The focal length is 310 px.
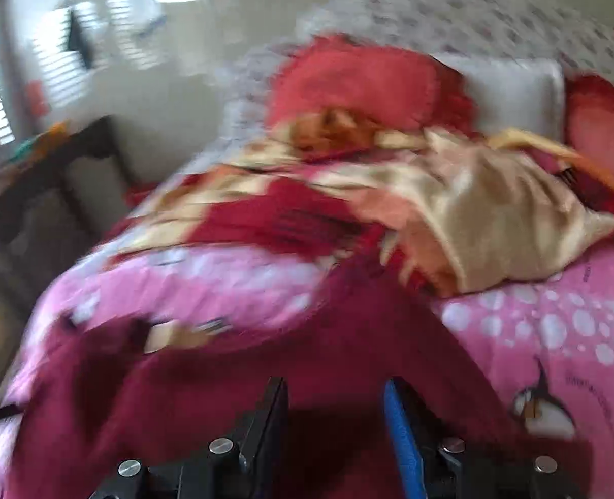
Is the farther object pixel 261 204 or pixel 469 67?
pixel 469 67

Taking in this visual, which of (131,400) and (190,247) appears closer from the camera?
(131,400)

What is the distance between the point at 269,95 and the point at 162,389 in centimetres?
72.6

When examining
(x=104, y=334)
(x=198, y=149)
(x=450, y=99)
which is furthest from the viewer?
(x=198, y=149)

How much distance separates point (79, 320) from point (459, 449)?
1.087ft

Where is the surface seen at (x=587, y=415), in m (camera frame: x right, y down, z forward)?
(0.132, 0.070, 0.086)

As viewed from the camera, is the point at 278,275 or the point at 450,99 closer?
the point at 278,275

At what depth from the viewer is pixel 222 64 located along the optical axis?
103.2cm

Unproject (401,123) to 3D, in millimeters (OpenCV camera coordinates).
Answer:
(137, -197, 436)

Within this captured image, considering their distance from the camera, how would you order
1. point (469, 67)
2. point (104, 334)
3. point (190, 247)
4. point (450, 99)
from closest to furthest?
point (104, 334)
point (190, 247)
point (450, 99)
point (469, 67)

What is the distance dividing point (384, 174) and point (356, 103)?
10.97 inches

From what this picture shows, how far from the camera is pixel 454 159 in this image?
234mm

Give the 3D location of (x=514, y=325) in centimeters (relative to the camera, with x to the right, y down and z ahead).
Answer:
(11.4, 3.8, 14.1)

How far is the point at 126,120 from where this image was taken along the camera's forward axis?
4.263 feet

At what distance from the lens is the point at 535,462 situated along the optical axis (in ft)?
0.16

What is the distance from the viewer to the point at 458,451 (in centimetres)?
6.0

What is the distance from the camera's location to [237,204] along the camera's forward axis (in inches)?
10.29

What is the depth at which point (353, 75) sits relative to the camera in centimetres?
48.2

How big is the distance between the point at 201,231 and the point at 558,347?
267 mm

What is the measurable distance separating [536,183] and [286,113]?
0.49 metres

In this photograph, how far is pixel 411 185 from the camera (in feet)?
0.65

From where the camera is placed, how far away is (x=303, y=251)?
0.22 meters

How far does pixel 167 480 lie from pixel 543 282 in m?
0.23
